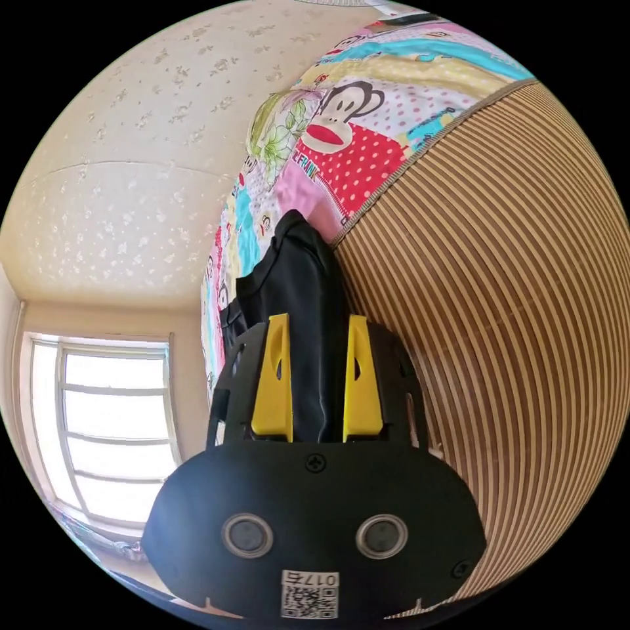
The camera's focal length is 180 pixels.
Seen from the camera, the surface at (x=364, y=399) lies at a depth of 7 centimetres.
Along the camera's viewing axis, the surface at (x=390, y=447) is 5 centimetres out.
In this image, the depth of the surface at (x=265, y=427) is roughly 6 centimetres.
In this image, the depth of the surface at (x=399, y=476) is roughly 4 centimetres.
The distance from the surface at (x=364, y=399) to the surface at (x=277, y=452) is 4 centimetres.
The depth of the surface at (x=277, y=452) is 5 centimetres.
Measured from the camera, the surface at (x=379, y=467) is 4 centimetres away.
The distance between the lens and the surface at (x=335, y=453) is 5 centimetres.
